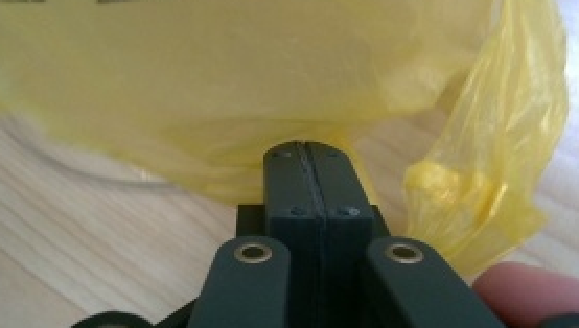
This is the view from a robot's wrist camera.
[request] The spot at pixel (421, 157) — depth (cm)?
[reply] 13.0cm
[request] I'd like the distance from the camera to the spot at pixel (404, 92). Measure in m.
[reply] 0.125m
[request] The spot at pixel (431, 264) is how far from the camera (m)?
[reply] 0.071m
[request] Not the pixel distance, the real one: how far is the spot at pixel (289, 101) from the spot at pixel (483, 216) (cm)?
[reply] 5.2cm
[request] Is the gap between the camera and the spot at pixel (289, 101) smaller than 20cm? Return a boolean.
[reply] True
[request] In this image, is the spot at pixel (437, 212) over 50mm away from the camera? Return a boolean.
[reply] True
